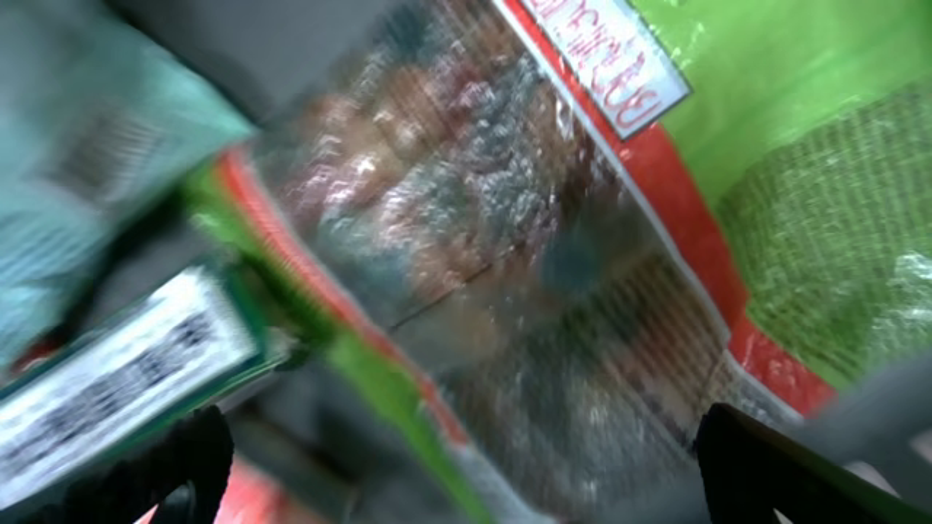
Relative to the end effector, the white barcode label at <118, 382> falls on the left.
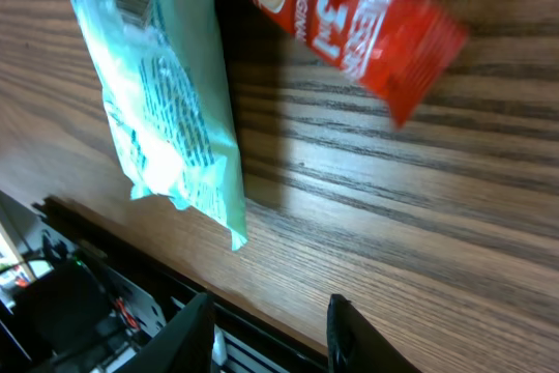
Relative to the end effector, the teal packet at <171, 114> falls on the left.
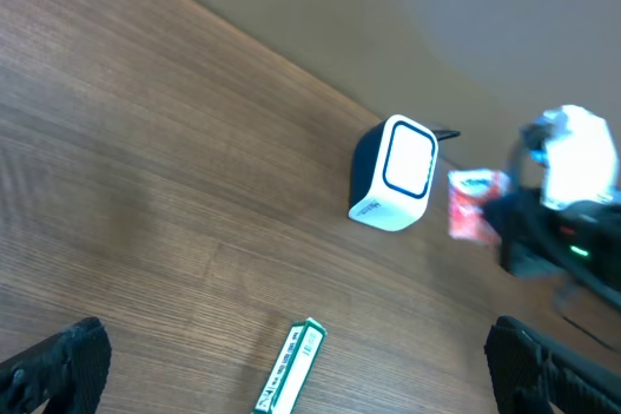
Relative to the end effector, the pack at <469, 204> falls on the right.
